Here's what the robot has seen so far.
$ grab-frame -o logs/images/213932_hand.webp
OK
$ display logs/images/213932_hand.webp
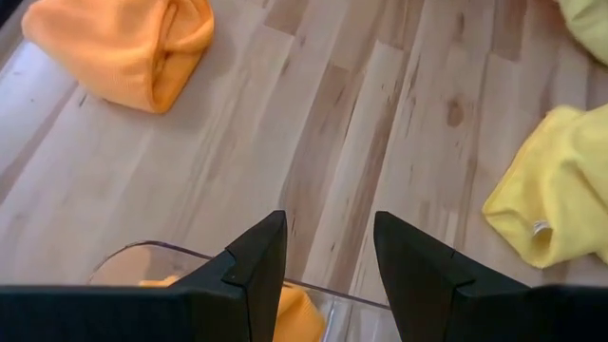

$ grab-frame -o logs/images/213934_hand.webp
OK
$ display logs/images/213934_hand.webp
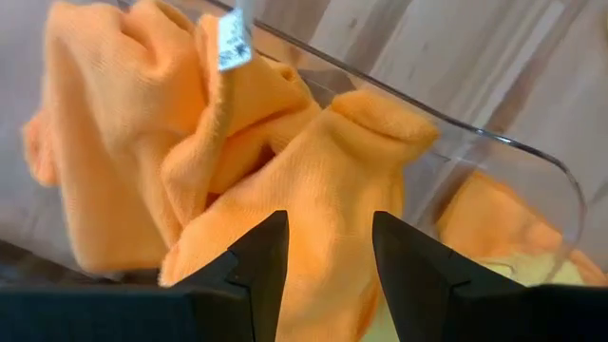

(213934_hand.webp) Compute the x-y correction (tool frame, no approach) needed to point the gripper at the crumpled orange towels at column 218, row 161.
Correction is 2.1 inches left and 0.4 inches up.
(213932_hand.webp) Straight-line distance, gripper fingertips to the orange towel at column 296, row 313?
I estimate 6.2 inches.
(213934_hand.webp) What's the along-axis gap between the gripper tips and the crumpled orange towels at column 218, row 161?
Approx. 1.8 inches.
